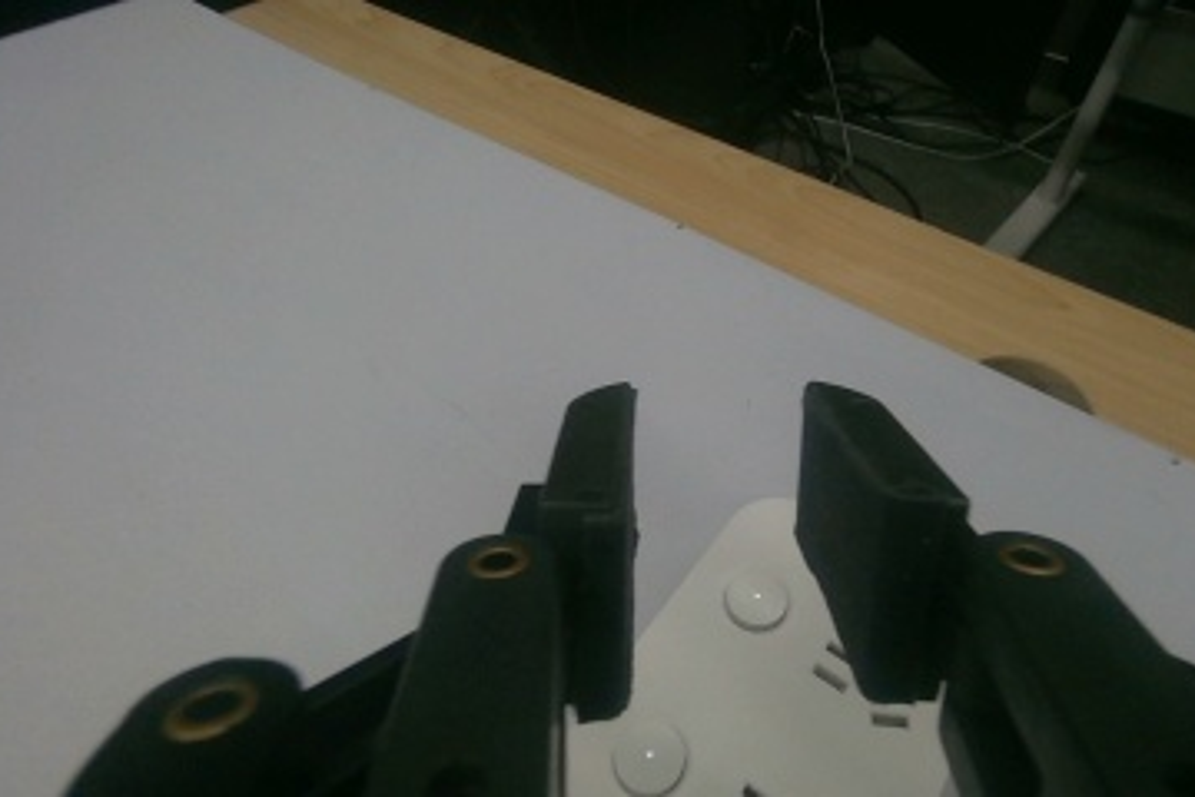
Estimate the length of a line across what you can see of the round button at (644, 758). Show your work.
Physical size ≈ 1.5 cm
Endpoints: (612, 758), (685, 758)
Size in the image = 685 - 612 = 73 px
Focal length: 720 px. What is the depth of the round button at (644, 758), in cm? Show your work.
Distance from the camera = focal length · physical size / size in the image = 720 · 1.5 / 73 = 14.8 cm
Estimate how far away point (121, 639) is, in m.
0.187
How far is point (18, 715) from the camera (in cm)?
17.4
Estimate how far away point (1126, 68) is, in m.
1.263
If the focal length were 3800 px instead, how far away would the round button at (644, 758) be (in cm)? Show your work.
Distance from the camera = focal length · physical size / size in the image = 3800 · 1.5 / 73 = 78.1 cm
